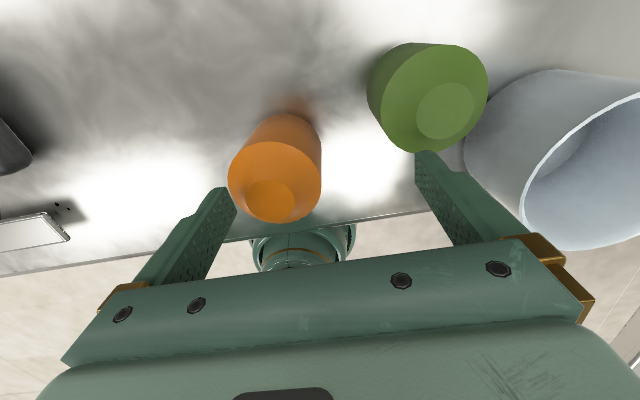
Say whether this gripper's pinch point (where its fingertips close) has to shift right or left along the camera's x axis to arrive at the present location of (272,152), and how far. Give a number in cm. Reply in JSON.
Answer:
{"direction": "left", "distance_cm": 3.1}

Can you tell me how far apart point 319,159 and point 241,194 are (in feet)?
0.22

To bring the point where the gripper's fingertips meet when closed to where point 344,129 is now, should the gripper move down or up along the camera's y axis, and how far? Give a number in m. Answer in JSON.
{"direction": "up", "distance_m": 0.055}

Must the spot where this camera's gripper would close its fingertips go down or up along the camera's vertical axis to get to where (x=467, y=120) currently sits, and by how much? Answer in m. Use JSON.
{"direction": "up", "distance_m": 0.037}

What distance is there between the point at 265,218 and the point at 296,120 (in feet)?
0.30

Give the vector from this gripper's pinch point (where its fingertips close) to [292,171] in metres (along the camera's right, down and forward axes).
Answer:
(-0.018, -0.009, 0.014)

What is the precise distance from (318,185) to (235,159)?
0.06 meters

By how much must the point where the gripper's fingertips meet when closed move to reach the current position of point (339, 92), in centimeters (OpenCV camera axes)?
(1.7, -8.2, 6.3)

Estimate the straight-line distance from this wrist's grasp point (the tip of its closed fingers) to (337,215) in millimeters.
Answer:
137

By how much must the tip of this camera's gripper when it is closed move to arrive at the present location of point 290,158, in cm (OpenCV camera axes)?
(-1.9, -1.8, 1.5)

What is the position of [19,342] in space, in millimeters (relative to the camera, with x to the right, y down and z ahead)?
(-2421, 1148, 2045)

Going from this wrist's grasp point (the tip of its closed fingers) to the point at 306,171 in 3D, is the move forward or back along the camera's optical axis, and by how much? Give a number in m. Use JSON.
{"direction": "forward", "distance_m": 0.020}

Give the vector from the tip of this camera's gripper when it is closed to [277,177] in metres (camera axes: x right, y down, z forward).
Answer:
(-0.026, -0.005, 0.008)

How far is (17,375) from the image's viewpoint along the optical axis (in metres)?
2.36

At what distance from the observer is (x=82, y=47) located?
199 millimetres

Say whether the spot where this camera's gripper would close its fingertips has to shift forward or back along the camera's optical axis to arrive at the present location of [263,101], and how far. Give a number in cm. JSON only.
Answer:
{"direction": "forward", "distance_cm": 6.7}

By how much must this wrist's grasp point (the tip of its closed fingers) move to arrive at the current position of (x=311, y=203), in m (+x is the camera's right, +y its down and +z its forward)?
(-0.006, 0.012, 0.035)

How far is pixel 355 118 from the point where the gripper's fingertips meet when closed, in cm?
10.3

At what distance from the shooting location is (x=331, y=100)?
0.717 ft

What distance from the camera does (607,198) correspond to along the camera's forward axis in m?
0.20
